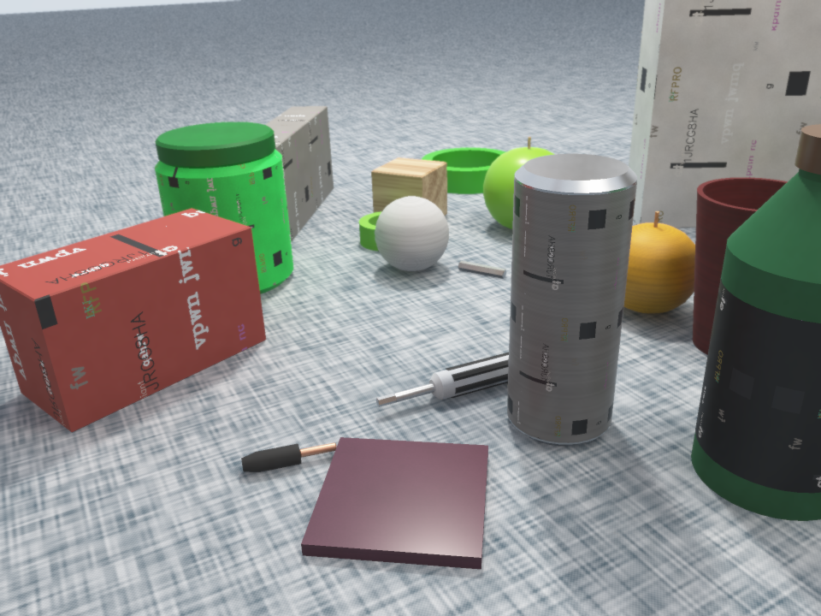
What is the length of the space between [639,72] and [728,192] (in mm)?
238

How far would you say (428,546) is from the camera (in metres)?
0.292

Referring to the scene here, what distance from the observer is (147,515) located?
0.322m

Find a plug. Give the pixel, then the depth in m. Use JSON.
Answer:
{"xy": [281, 457], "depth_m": 0.344}

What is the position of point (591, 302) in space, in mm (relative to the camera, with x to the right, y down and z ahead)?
(80, -2, 319)

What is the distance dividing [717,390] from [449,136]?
2.359 ft

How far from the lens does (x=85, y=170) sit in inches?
34.33

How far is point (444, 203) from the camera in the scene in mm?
670

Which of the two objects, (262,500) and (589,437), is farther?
(589,437)

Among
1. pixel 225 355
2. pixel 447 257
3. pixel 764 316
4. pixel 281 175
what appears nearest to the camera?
pixel 764 316

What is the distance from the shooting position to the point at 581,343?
328 millimetres

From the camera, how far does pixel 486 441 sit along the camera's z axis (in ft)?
1.193

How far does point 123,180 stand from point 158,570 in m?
0.633

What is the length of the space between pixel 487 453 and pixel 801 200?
171 mm

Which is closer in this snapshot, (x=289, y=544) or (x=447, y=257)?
(x=289, y=544)

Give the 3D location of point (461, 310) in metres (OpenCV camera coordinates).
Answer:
(0.035, 0.002, 0.497)

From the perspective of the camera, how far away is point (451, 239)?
2.043 ft

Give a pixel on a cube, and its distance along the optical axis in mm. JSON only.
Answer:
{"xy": [410, 182], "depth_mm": 627}

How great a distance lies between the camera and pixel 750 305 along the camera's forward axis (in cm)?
28.4
